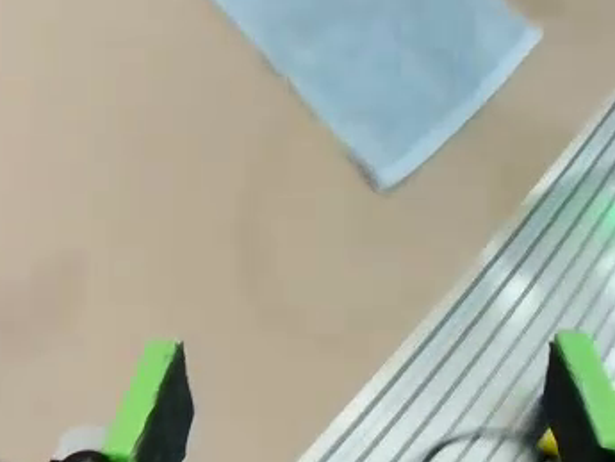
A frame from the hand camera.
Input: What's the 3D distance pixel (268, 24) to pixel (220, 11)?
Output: 4.9 cm
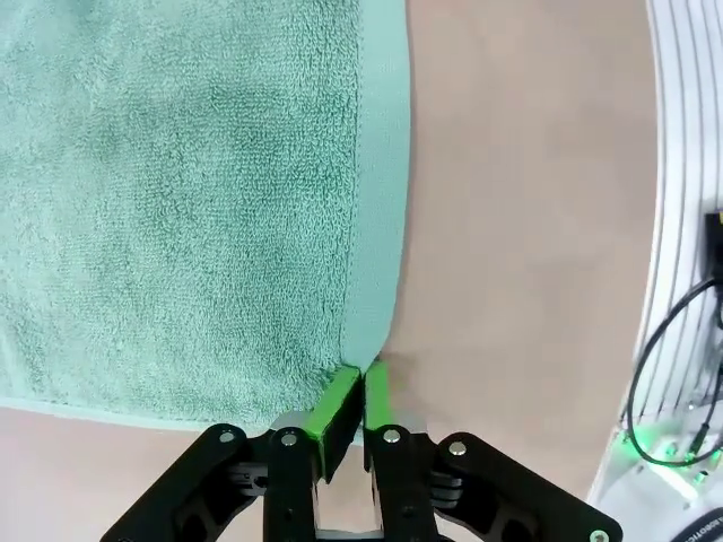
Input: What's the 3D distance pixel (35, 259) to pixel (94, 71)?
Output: 8.0 cm
